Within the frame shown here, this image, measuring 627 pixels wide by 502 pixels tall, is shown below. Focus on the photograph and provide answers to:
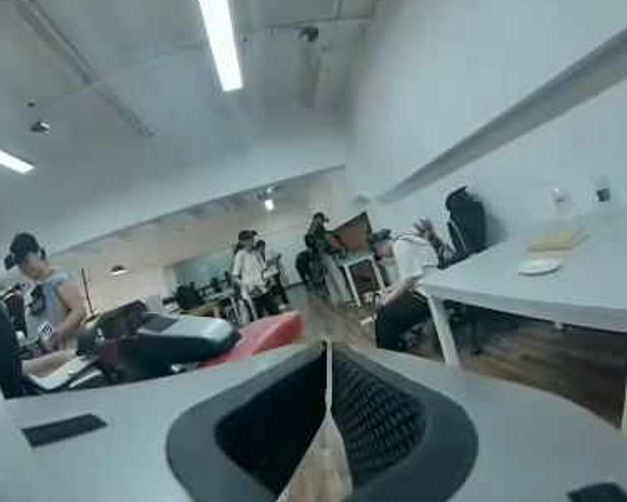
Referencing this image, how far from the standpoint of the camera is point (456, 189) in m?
1.948

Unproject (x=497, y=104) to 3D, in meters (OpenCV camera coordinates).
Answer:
(1.078, -0.845, 1.112)

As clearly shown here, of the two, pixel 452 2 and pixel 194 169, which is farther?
pixel 194 169

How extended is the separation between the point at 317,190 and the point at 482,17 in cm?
429.4

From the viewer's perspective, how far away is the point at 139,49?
1.607 meters

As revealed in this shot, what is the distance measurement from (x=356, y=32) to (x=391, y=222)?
2397 mm

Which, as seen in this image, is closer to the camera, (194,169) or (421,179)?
(421,179)

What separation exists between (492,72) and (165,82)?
3.043 m

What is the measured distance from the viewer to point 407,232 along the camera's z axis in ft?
10.017

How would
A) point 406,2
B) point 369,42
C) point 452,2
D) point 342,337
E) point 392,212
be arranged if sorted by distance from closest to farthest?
point 452,2, point 406,2, point 369,42, point 342,337, point 392,212

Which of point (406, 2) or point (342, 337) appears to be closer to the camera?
point (406, 2)

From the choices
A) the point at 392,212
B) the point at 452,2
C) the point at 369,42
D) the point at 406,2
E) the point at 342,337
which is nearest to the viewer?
the point at 452,2

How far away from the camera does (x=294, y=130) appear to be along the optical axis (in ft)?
10.774

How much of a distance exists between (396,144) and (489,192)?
1.117 meters

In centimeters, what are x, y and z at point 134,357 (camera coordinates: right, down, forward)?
(-13.9, 8.5, 17.0)

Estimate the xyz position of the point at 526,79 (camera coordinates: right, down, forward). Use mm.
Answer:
(1102, -874, 873)

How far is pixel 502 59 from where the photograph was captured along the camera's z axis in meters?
0.940

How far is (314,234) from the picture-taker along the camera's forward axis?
401.9cm

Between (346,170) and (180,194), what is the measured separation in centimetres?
229.5

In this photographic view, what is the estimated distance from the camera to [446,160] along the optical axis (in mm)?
1943

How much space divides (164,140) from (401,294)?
11.463 feet

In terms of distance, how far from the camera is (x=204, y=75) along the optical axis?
2.313 meters

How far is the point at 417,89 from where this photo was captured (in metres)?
1.727
